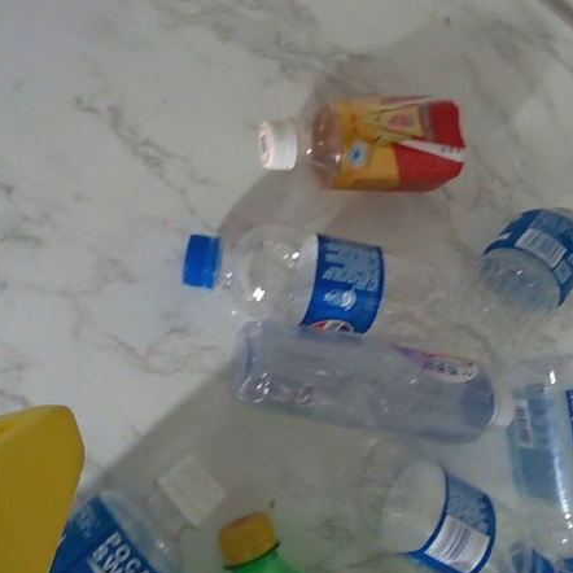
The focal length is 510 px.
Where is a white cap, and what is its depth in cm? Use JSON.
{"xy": [278, 134], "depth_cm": 30.4}
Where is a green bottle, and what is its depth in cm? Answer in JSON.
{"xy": [249, 545], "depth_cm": 26.6}
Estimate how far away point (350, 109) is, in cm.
31.0
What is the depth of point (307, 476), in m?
0.32
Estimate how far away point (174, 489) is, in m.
0.28
